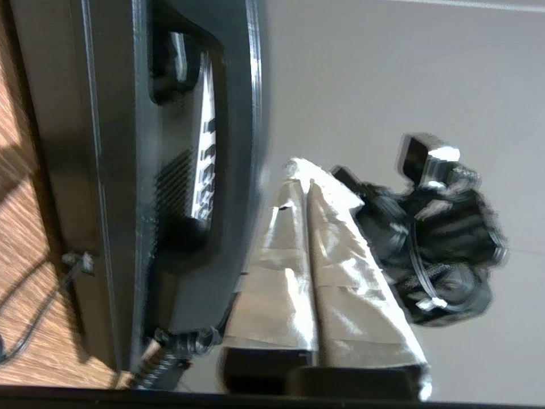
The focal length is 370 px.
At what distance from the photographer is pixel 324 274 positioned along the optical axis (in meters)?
0.086

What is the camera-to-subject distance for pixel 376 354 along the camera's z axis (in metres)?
0.069

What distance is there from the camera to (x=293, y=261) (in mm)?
89

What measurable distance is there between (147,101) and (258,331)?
10.3cm

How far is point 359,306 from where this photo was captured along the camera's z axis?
0.254 feet

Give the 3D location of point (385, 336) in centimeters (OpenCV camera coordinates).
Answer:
(2.2, 2.6, 7.2)

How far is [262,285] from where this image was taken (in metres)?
0.083

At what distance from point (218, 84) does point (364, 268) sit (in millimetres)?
95

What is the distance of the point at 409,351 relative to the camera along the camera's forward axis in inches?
2.76

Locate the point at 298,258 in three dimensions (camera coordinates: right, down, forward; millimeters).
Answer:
(6, 13, 90)

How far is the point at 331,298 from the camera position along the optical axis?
0.080 meters

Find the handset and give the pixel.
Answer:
(237, 142)

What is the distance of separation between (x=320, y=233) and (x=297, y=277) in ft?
0.061

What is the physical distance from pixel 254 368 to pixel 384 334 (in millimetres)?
26

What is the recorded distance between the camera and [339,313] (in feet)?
0.250
